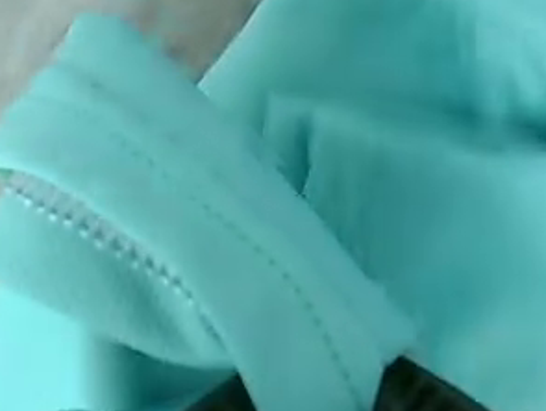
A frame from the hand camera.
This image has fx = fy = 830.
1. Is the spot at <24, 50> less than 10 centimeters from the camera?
No.
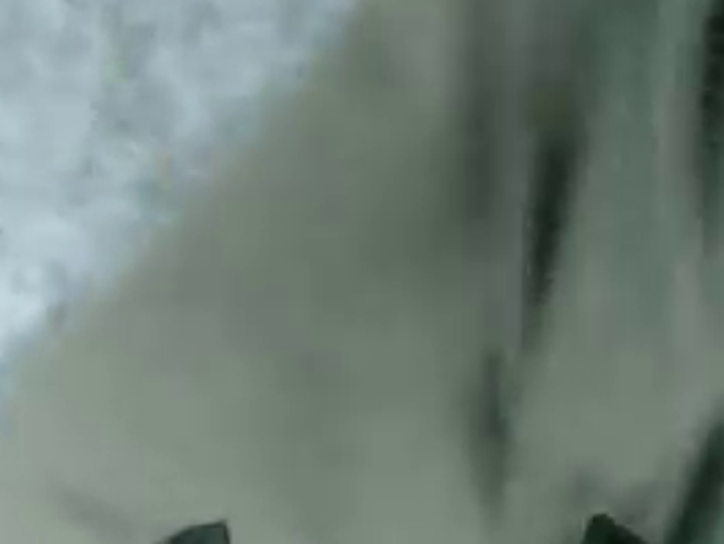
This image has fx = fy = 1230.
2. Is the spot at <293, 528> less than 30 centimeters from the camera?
Yes.
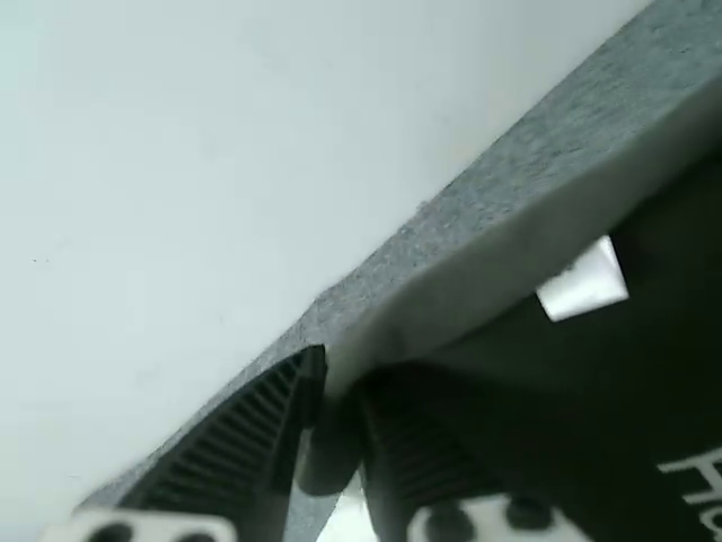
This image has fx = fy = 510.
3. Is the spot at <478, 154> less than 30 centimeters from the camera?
No.
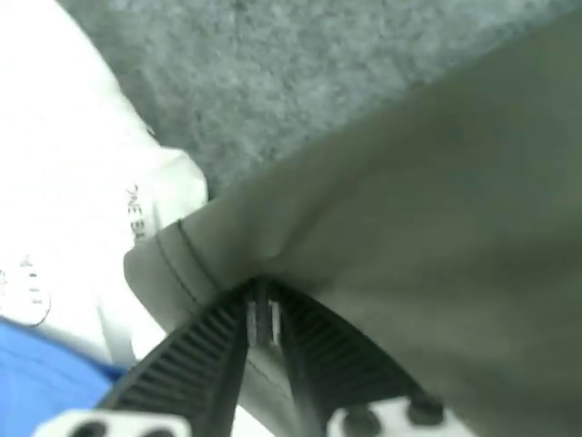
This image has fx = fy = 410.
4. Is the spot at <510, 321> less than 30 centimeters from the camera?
Yes.
